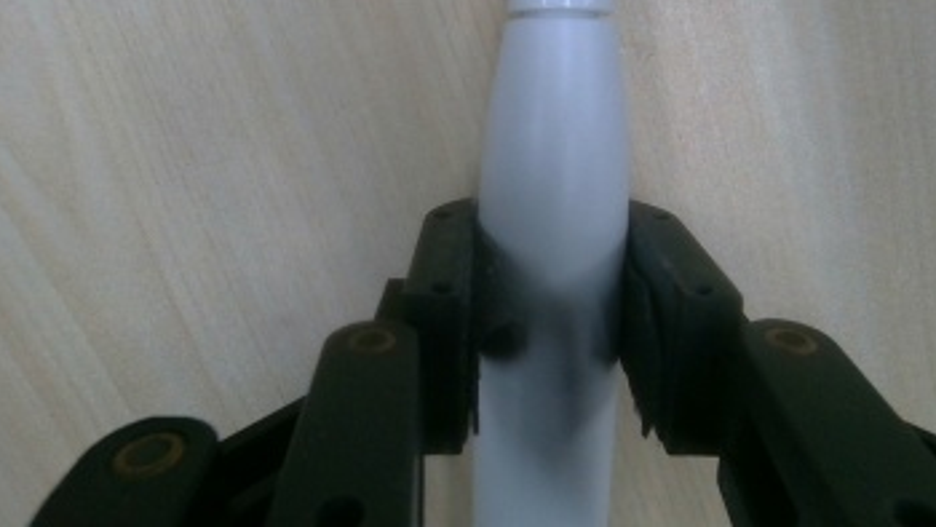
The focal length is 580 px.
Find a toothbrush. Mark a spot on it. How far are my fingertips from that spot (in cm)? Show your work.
Where the fingertips would meet: at (537, 239), depth ≈ 11.2 cm
Toothbrush: at (552, 199), depth ≈ 8.3 cm
Ahead = object depth − fingertip depth = 8.3 − 11.2 = -2.9 cm
Right of the fingertips ≈ 0.0 cm
Down from the fingertips ≈ -0.7 cm
Total distance = √(ahead² + right² + down²) = √((-2.9)² + 0.0² + (-0.7)²) = 3.0 cm
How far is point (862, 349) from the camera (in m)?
0.119
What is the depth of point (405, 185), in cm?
11.1
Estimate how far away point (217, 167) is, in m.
0.111
